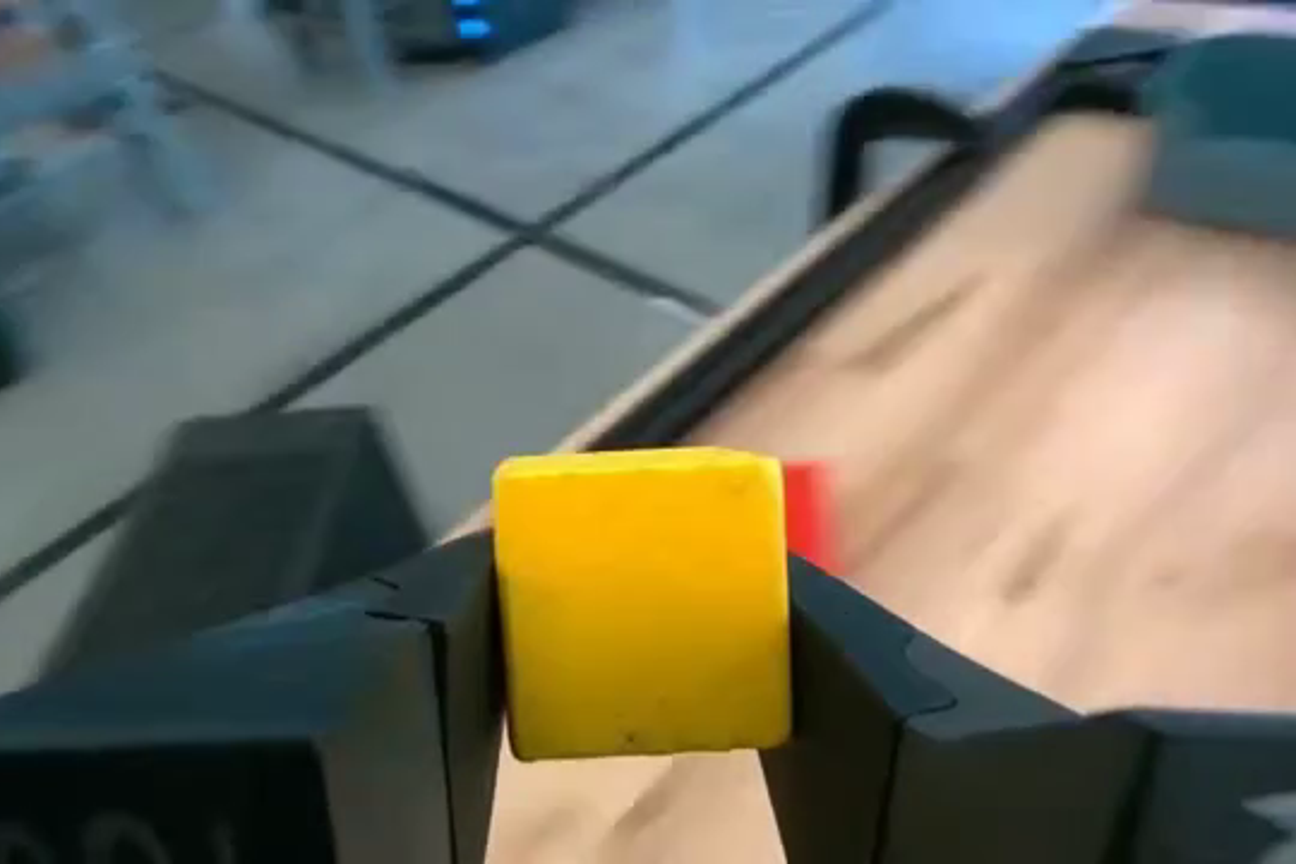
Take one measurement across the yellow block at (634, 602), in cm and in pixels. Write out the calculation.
Actual size ≈ 3.0 cm
Endpoints: (503, 609), (786, 595)
Size in the image = sqrt((786 - 503)^2 + (609 - 595)^2) = 283 px
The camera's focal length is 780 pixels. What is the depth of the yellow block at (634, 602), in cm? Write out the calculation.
Distance = focal length * actual size / size in the image = 780 * 3.0 / 283 = 8.3 cm
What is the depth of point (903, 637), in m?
0.074
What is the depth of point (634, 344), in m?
1.741
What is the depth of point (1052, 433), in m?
0.326
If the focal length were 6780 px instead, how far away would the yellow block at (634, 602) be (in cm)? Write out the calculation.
Distance = focal length * actual size / size in the image = 6780 * 3.0 / 283 = 71.9 cm
